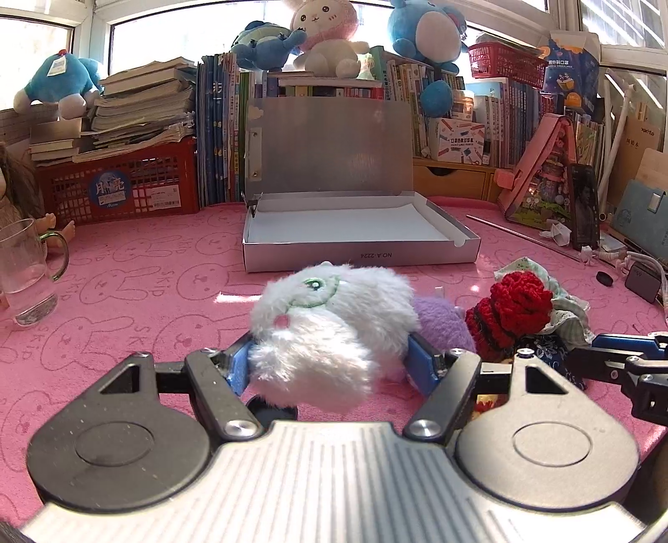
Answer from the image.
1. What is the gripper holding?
The gripper is holding a fluffy white plush toy between its jaws.
2. The white plush toy at (330, 322) closer than the pink table at (125, 301)? Reply YES or NO.
YES
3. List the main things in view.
Gripper, plush toys, open box, books, baskets, glass mug, pink tablecloth
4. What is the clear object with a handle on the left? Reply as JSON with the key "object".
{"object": "glass mug"}
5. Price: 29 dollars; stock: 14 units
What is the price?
29 dollars
